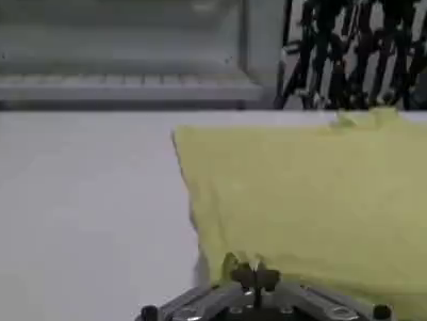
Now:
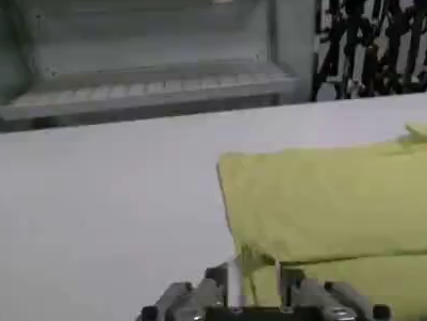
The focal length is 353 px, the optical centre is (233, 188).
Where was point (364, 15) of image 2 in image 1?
[334, 30]
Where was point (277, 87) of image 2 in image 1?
[242, 94]
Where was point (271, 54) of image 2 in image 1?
[240, 61]
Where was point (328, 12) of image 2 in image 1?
[299, 23]
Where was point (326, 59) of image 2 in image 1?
[295, 71]
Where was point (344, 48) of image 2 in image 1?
[313, 62]
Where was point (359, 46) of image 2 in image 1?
[327, 61]
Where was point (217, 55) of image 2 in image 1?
[185, 56]
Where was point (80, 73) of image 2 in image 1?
[34, 59]
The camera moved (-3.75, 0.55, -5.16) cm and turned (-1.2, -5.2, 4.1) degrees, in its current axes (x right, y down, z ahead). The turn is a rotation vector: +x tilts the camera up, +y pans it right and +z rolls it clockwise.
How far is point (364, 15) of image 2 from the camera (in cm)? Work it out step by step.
Match in image 1: (334, 30)
Lens distortion: small
Corrected for the turn = (334, 30) rotated by (1.2, 5.2, -4.1) degrees = (358, 8)
Parallax in y = 8 - 15 = -7 px, too small to triangulate
Estimated depth: about 113.7 cm
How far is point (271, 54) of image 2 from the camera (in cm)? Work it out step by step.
Match in image 1: (240, 61)
Lens distortion: small
Corrected for the turn = (240, 61) rotated by (1.2, 5.2, -4.1) degrees = (263, 51)
Parallax in x = 263 - 271 = -8 px, too small to triangulate
Estimated depth: about 137.3 cm
